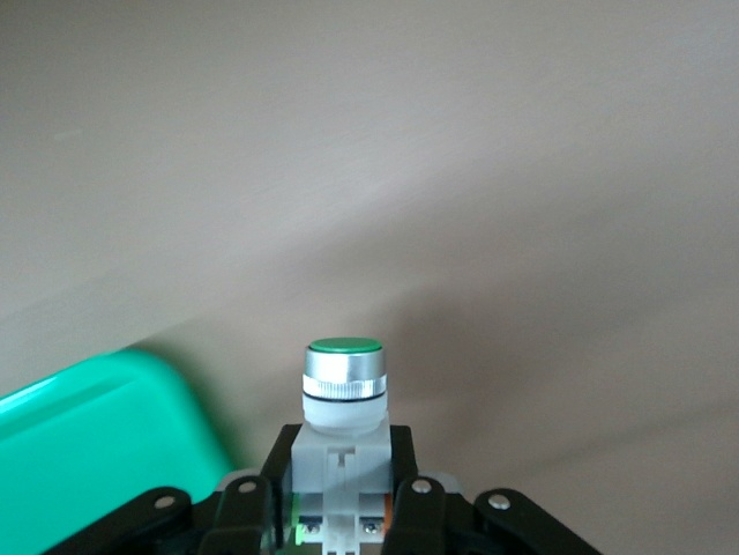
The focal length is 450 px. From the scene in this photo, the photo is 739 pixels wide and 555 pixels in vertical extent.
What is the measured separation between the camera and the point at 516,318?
0.247 metres

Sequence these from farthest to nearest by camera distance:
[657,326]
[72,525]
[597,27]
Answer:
[72,525] > [657,326] > [597,27]

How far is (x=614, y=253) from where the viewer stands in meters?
0.239

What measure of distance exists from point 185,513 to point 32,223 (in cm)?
22.2

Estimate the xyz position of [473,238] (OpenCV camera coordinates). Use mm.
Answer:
(54, -24, 241)

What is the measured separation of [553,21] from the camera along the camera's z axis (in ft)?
0.731

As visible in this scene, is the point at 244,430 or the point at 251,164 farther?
the point at 244,430

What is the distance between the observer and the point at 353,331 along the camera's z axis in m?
0.252

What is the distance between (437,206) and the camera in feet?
0.786

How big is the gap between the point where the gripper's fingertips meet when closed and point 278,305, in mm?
109

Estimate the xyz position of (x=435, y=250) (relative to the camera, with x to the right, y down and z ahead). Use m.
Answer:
(0.034, -0.017, 0.243)

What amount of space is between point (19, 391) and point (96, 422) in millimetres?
43

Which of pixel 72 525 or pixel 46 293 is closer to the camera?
pixel 46 293

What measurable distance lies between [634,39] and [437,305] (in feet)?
0.548

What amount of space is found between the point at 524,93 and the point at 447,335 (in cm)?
13.4

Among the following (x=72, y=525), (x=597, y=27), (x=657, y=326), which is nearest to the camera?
(x=597, y=27)

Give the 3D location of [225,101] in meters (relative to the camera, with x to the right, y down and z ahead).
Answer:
(-0.078, -0.096, 0.236)

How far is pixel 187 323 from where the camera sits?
0.255 metres

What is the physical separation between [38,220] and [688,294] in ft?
1.189

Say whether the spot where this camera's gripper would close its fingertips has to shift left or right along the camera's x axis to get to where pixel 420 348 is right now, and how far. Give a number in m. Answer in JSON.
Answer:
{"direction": "right", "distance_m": 0.037}

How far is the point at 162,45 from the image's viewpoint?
23.3 cm

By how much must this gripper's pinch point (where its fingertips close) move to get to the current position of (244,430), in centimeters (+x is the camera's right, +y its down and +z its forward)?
(-6.6, 2.5, 9.9)

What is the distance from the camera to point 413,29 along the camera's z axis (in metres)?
0.226

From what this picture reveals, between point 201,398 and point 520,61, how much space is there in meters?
0.254

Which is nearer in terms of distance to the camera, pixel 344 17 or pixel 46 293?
pixel 344 17

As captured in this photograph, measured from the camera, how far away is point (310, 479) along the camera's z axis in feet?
0.420

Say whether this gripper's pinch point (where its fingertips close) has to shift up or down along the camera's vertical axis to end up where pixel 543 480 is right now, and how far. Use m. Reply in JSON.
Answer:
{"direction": "down", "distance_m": 0.054}
